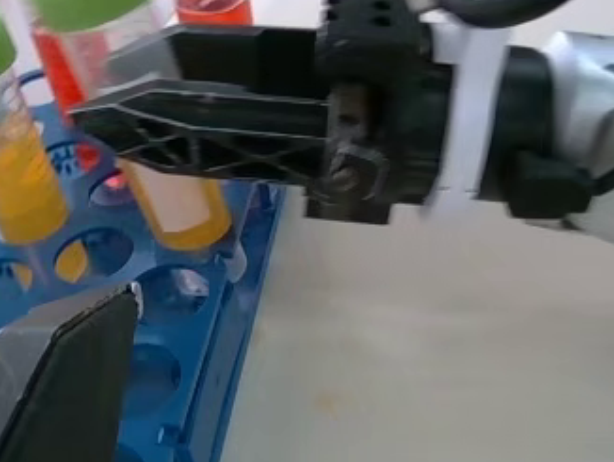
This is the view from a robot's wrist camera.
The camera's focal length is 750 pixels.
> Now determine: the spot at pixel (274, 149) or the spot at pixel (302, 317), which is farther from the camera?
The spot at pixel (302, 317).
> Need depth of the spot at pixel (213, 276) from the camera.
About 0.256 metres.
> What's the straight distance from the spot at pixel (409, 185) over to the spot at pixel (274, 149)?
About 0.040 metres.
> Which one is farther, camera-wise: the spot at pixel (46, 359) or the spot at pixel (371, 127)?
The spot at pixel (371, 127).
